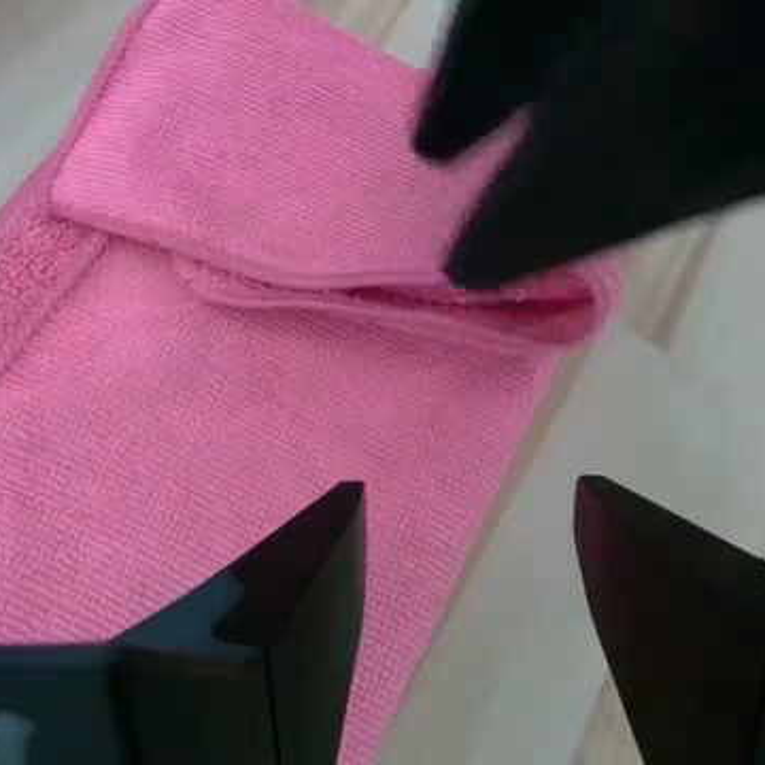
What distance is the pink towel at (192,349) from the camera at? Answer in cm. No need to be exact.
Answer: 19cm.
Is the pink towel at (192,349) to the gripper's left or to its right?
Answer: Left.
